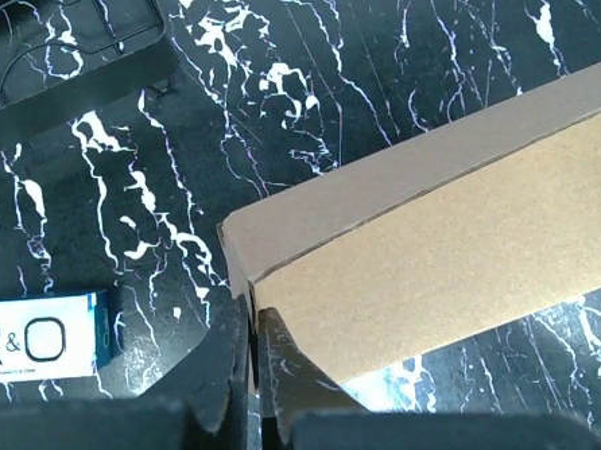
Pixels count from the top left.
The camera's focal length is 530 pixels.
[request] Find the distance between point 130,313 and the camera. Report lengths in cm. No need to be exact. Format: JSON
[reply] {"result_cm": 34}
[request] i need the depth for the paper box at 480,239
Report lengths in cm. No need to be exact. Format: JSON
[reply] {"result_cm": 17}
[request] Check which of point 355,319 and point 283,109 is farther from the camera. Format: JSON
[reply] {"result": "point 283,109"}
[request] Say the depth of point 574,10. Report lengths in cm. No need to be exact. Format: JSON
[reply] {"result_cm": 38}
[request] The paper box at 480,239 and point 394,299: distance in cm? No need to be exact. Format: JSON
[reply] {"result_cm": 3}
